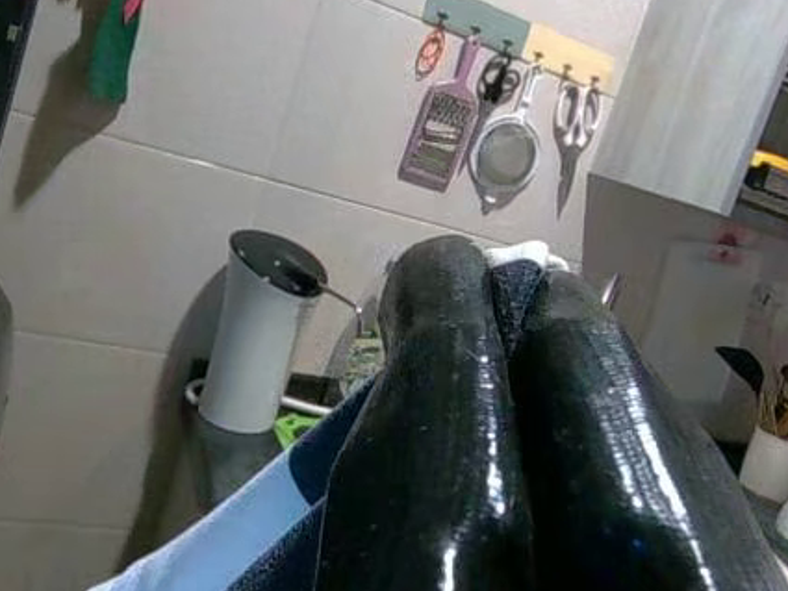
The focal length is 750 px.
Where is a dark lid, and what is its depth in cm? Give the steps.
Position in the image: (271, 256)
Endpoints: (233, 233), (323, 288)
Size in pixels = sqrt((323 - 233)**2 + (288 - 233)**2) = 105 px
Real size ~ 13.4 cm
Distance from the camera = focal length * real size / size in pixels = 750 * 13.4 / 105 = 95.7 cm
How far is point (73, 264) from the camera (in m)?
0.914
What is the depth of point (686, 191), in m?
0.991
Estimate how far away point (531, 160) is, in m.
1.115
